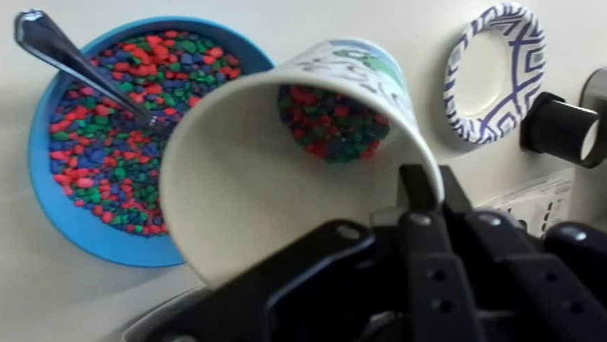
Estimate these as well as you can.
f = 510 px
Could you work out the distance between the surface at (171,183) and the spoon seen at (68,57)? About 16.2 cm
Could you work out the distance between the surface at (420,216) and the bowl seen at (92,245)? About 27.2 cm
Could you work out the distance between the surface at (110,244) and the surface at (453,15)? About 37.1 cm
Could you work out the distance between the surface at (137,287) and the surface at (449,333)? About 40.5 cm
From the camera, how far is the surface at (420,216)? About 13.2 cm
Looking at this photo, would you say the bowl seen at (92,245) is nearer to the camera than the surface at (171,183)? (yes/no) No
